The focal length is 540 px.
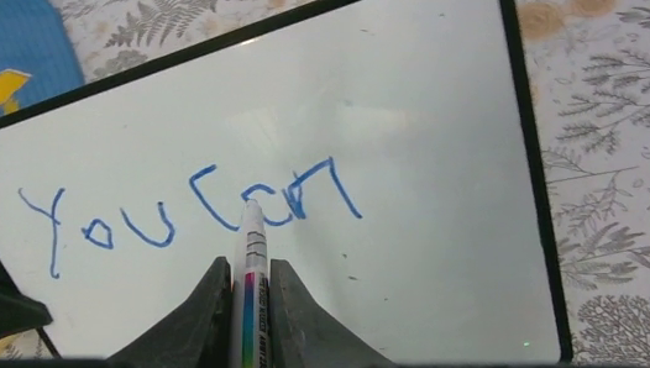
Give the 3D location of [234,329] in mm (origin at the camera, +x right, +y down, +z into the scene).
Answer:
(-20, 31, 112)

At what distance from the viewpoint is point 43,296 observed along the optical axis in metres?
0.303

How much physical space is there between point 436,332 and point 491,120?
11.1 cm

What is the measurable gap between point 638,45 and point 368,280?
0.270m

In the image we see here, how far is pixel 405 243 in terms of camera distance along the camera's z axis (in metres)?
0.255

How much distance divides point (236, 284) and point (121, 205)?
15.5 cm

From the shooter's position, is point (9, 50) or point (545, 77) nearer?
point (545, 77)

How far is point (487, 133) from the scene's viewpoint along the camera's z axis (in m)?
0.230

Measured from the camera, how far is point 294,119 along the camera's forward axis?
0.778 feet

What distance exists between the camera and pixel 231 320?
0.116 metres

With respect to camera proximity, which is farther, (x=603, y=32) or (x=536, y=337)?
(x=603, y=32)

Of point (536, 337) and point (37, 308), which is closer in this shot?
point (536, 337)

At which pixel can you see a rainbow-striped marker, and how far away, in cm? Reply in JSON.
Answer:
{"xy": [246, 325], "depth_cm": 11.2}

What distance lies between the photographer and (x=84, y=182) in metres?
0.265

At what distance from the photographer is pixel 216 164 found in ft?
0.823

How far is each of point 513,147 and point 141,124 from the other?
16.5cm

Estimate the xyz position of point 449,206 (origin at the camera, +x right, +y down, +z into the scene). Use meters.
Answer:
(0.054, 0.010, 0.245)

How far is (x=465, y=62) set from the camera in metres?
0.219
